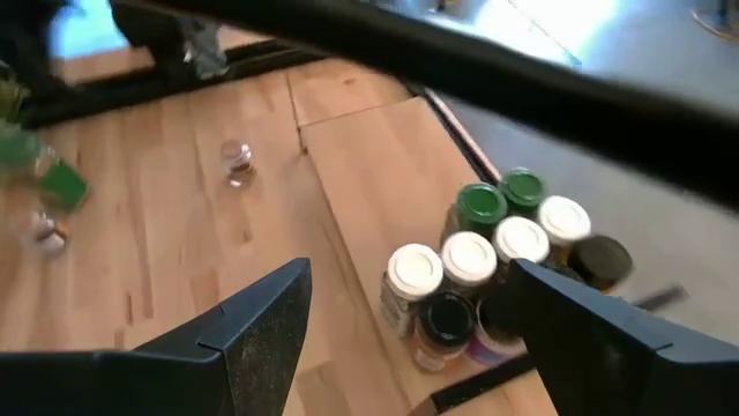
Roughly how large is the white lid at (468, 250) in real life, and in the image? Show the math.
Actual size ≈ 4.7 cm
Opposite edges: (468, 232), (468, 286)
Apparent size = 286 - 232 = 54 px
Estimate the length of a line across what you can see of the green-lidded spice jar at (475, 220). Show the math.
Actual size ≈ 4.3 cm
Opposite edges: (452, 206), (492, 230)
Apparent size = √((492 - 452)² + (230 - 206)²) = 47 px
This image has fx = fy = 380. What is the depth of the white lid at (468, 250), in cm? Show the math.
Distance = focal length × actual size / apparent size = 380 × 4.7 / 54 = 33.1 cm
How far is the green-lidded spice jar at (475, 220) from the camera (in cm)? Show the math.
Distance = focal length × actual size / apparent size = 380 × 4.3 / 47 = 34.8 cm
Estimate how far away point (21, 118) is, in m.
0.55
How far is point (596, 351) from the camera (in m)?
0.07
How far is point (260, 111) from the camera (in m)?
0.63
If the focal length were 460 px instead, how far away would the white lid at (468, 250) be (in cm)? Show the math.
Distance = focal length × actual size / apparent size = 460 × 4.7 / 54 = 40.0 cm
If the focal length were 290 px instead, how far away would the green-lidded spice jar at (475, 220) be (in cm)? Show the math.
Distance = focal length × actual size / apparent size = 290 × 4.3 / 47 = 26.5 cm
